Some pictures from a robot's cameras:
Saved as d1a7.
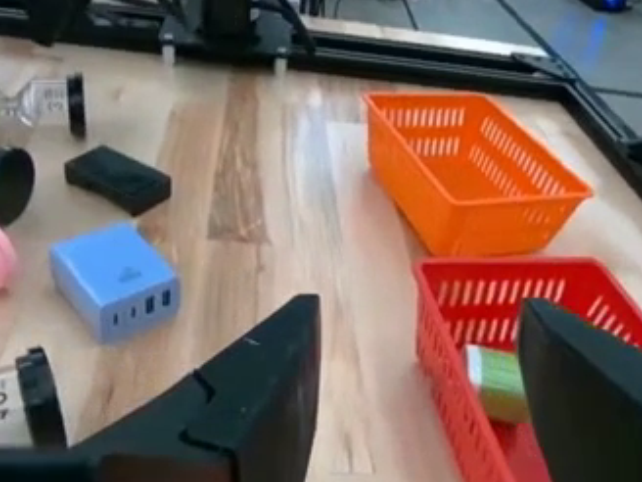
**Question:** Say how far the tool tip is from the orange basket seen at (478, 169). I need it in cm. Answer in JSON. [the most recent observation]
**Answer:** {"answer_cm": 42.8}

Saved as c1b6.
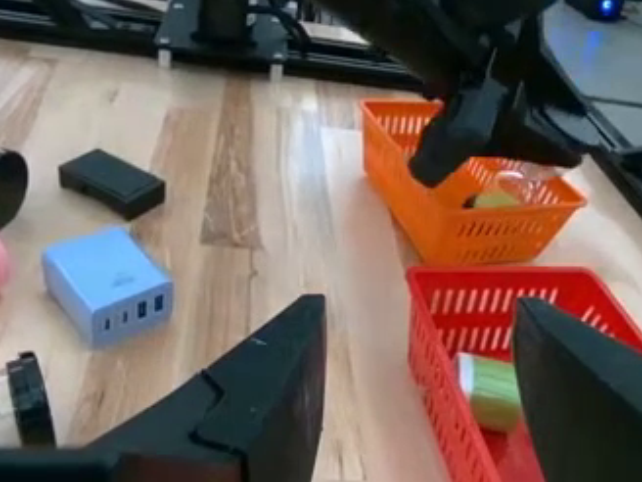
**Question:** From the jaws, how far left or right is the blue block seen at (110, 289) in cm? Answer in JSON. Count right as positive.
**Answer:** {"right_cm": -13.6}

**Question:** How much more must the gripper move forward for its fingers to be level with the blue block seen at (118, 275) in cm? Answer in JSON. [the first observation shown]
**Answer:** {"answer_cm": 19.4}

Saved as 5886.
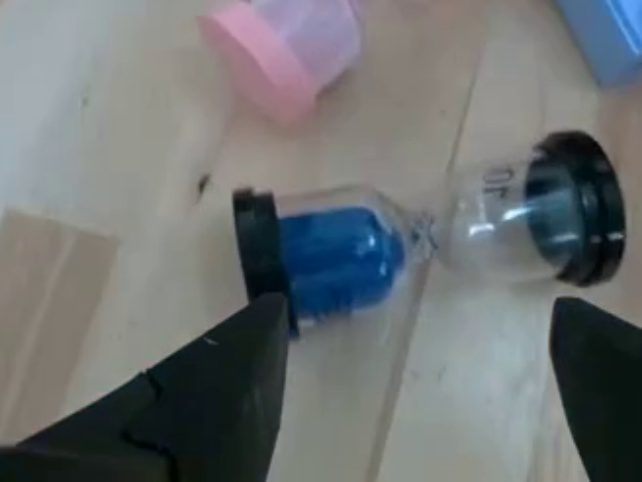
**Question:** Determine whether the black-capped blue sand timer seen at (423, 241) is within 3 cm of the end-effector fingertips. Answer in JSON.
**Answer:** {"answer": false}

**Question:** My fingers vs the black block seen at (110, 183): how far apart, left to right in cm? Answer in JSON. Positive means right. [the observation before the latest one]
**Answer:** {"right_cm": -17.3}

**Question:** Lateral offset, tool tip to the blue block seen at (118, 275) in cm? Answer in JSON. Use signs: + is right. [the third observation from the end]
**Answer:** {"right_cm": -13.4}

